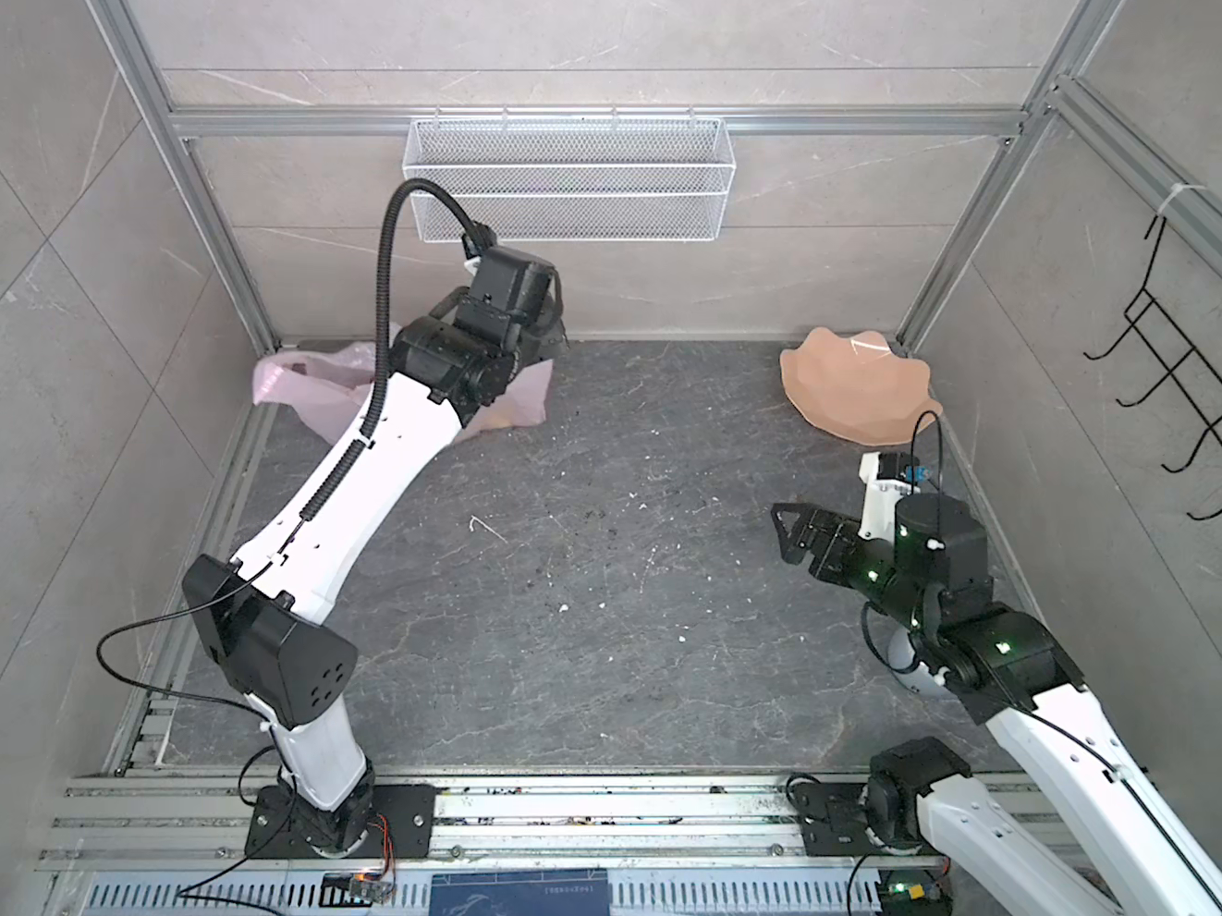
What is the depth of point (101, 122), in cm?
82.7
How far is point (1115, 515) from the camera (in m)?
0.828
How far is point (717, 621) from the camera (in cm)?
90.4
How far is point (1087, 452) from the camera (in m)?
0.872
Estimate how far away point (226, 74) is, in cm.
90.1
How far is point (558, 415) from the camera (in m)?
1.111
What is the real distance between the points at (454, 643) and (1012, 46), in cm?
106.5
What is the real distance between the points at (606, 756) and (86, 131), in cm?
97.4
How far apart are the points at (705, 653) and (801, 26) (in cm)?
81.1
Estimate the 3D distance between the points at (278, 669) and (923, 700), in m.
0.777
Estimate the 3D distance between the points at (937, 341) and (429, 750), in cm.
107.5
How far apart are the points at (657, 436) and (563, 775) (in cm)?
51.0
